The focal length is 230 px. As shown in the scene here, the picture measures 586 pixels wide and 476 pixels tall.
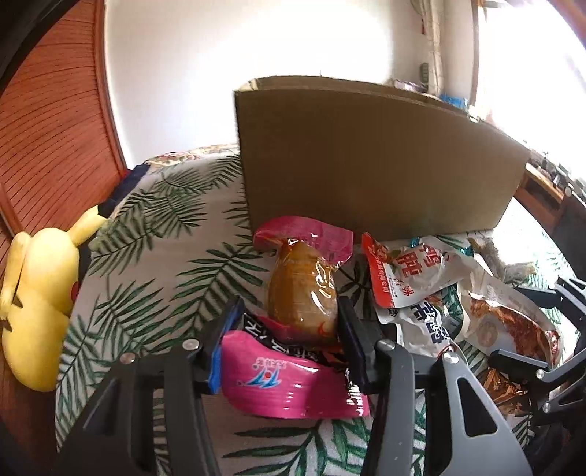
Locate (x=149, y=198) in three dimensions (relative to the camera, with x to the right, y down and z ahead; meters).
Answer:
(-0.190, -0.060, 0.254)

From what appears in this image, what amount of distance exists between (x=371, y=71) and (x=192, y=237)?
2.240 m

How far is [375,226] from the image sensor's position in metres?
0.174

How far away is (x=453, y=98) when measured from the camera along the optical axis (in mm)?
1208

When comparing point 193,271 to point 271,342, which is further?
point 193,271

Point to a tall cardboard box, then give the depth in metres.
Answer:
[366, 161], 0.131 metres

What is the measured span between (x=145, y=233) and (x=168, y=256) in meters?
0.054

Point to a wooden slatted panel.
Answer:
(48, 128)

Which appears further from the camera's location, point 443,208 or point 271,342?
point 443,208

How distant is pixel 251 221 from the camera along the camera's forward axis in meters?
0.158

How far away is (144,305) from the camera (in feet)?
0.459

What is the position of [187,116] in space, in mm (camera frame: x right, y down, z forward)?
(-879, -1076, 1542)

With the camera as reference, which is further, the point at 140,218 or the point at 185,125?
the point at 185,125

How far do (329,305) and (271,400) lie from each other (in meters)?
0.051

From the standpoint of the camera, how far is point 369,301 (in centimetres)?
14.8

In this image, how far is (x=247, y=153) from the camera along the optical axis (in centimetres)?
12.1

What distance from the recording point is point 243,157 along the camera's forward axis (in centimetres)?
12.3

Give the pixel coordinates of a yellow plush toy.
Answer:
(37, 311)

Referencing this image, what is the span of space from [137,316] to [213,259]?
3.11 inches

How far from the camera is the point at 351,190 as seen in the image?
146 millimetres

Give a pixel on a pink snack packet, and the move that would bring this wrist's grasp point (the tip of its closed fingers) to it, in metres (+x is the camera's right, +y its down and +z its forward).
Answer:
(286,385), offset (-0.002, 0.021, -0.054)
